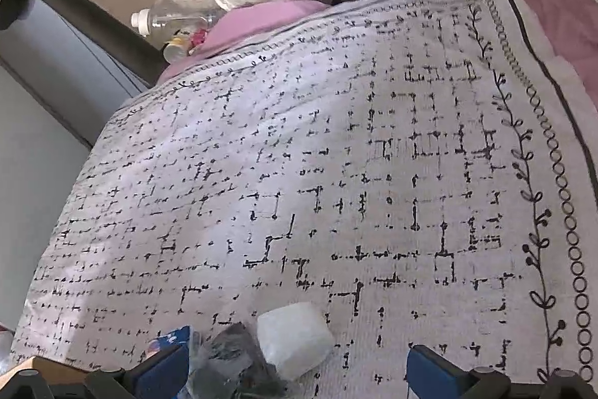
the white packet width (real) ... 4.3 centimetres
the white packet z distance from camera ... 22.0 centimetres
